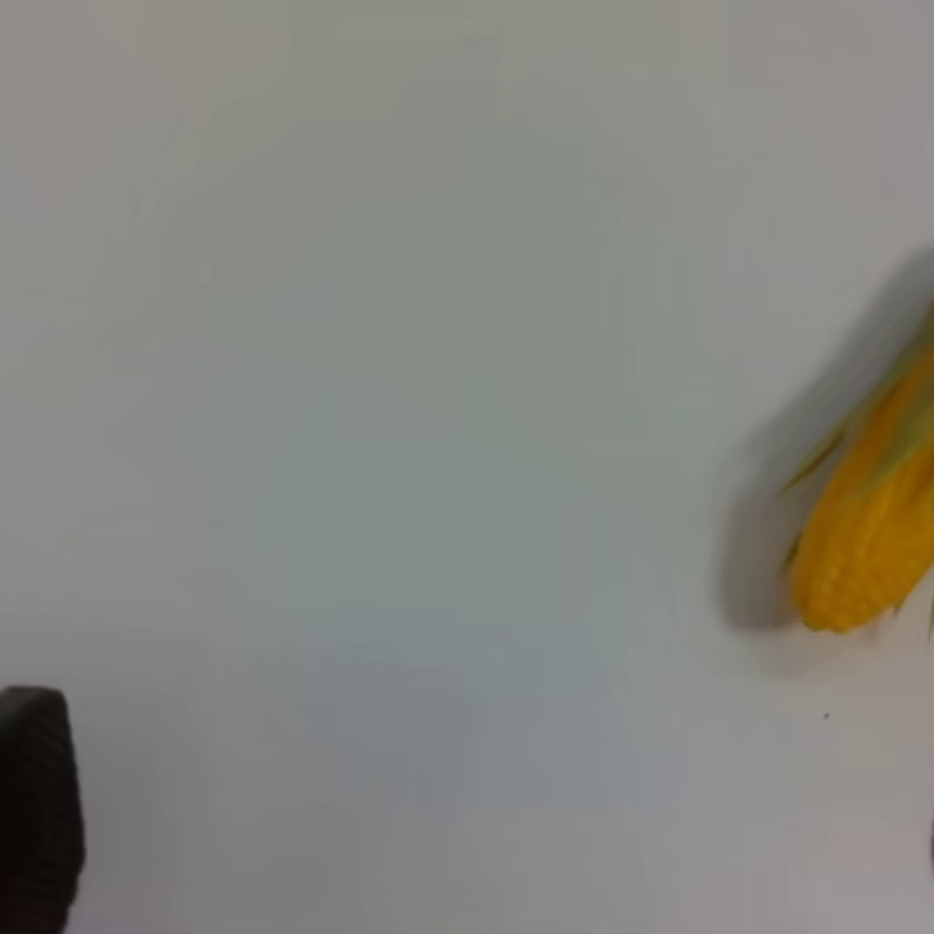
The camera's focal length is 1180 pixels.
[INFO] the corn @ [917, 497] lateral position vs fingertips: right 13.0 centimetres
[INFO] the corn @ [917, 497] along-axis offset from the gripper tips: 21.8 centimetres
